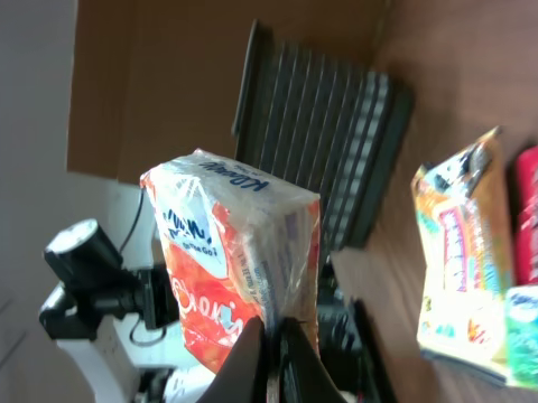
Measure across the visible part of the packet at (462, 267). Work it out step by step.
Actual span ≈ 19.1 cm
Opposite edges: (459, 152), (466, 362)
Apparent span = √((466 - 459)² + (362 - 152)²) = 210 px
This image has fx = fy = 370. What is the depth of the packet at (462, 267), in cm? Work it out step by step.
Depth = focal length · actual span / apparent span = 370 · 19.1 / 210 = 33.7 cm
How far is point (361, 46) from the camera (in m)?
0.901
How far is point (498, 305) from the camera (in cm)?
29.4
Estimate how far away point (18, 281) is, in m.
2.574
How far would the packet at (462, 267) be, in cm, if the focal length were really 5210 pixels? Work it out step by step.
Depth = focal length · actual span / apparent span = 5210 · 19.1 / 210 = 473.9 cm
